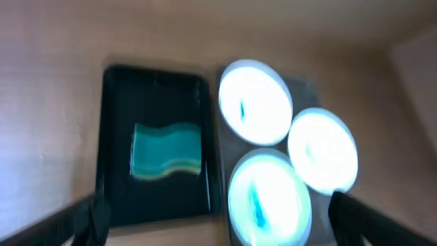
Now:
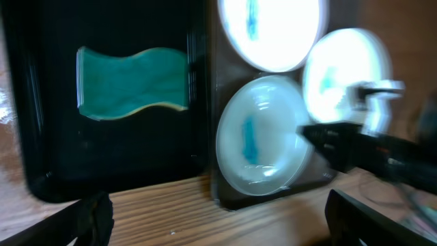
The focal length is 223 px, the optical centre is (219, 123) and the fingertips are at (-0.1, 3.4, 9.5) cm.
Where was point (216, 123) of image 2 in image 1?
[226, 188]
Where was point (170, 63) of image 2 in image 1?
[189, 132]
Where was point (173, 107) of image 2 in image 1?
[192, 170]
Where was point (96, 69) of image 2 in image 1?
[143, 138]
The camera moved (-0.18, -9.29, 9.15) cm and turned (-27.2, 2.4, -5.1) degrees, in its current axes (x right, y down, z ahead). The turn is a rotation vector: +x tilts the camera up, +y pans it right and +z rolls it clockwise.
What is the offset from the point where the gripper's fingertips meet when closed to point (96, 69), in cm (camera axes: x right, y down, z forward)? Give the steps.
In image 1: (143, 138)
Lens distortion: small
With the camera's turn undone = (143, 138) rotated by (27.2, -2.4, 5.1) degrees = (128, 18)
Shift in y = 18 − 69 = -51 px
Pixels from centre = 18 − 123 = -105 px
Depth = (focal length × move down − pixels from centre × move ahead) ÷ shift = (223 × (-9.29) − (-105) × 9.15) ÷ (-51) = (-2071.67 − (-960.75)) ÷ (-51) = -1110.92 ÷ (-51) = 21.8 cm
Right of the camera = (x − centre x) × depth ÷ focal length = (96 − 219) × 21.8 ÷ 223 = -12.0 cm
Down from the camera = (y − centre y) × depth ÷ focal length = (69 − 123) × 21.8 ÷ 223 = -5.3 cm
Offset = (right, down, depth) − fingertips = (-12.0, -5.3, 21.8) − (-0.1, 3.4, 9.5) = (-11.9, -8.7, 12.3) cm
Between the fingers? no
